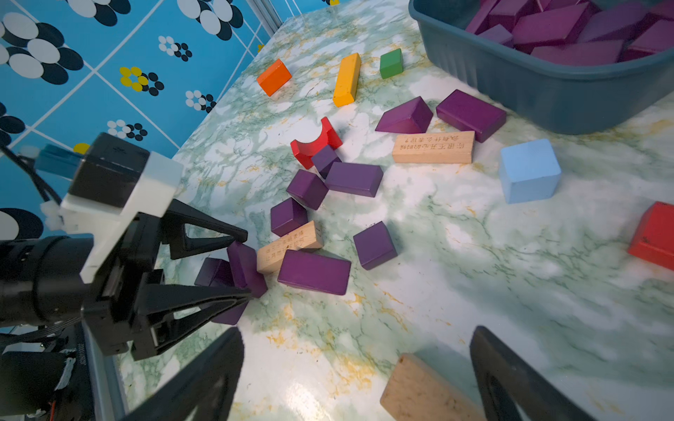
Operator: how much do we shift the wrist sideways to center the fingers on the purple brick at (x=314, y=272)
Options: right: 1.4 in | left: 1.4 in
Robot: left: 1.4 in
Operator: how much do we shift the wrist sideways to center the fingers on the tan block at (x=427, y=148)
Options: right: 3.0 in | left: 3.0 in
Robot: right: 3.0 in
Operator: how much do we shift the wrist sideways to center the fingers on the purple cube at (x=464, y=111)
Options: right: 4.5 in | left: 4.5 in
Robot: right: 4.5 in
Operator: What's the vertical misalignment between the gripper heading and the tan block at (x=427, y=148), seen in the wrist cam?
Options: down: 1.2 in | up: 1.2 in
Robot: up: 1.2 in
Operator: Up-down offset from the TCP line to the purple cube at (x=464, y=111), per the wrist camera?
Options: down: 2.4 in | up: 2.4 in
Robot: up: 2.4 in
